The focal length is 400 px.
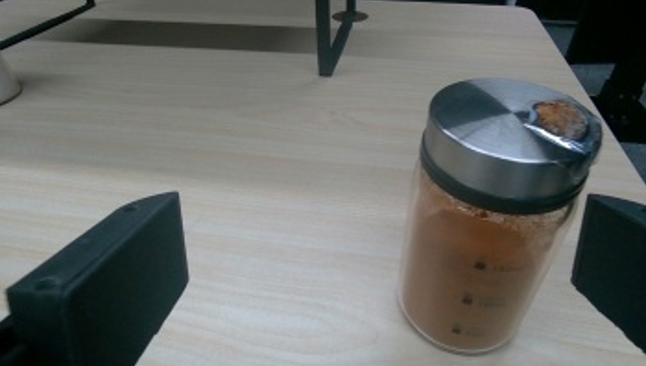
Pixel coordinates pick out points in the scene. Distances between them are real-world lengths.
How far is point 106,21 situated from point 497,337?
0.58 m

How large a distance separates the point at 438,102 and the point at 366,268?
10.1 cm

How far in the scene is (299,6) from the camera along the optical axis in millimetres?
565

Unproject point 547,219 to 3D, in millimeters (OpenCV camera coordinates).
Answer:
(65, 10, 113)

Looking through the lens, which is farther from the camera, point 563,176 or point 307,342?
point 307,342

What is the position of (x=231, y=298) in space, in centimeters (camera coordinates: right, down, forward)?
(-4.2, 5.3, 18.9)

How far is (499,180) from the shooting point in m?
0.11

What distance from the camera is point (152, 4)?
58.8 centimetres

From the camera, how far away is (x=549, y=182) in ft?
0.34

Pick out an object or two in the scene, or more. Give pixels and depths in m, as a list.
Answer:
- orange-spice jar (493, 220): 0.115 m

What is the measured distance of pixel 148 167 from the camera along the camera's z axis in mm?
275

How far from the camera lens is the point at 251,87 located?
14.37 inches

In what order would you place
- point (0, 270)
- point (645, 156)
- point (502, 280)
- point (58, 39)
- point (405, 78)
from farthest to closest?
point (645, 156)
point (58, 39)
point (405, 78)
point (0, 270)
point (502, 280)

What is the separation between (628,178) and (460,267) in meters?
0.19

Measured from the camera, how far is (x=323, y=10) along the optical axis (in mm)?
330

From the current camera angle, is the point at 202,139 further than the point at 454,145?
Yes

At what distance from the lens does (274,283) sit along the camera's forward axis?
0.19m

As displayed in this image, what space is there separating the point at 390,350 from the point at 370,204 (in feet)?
0.30
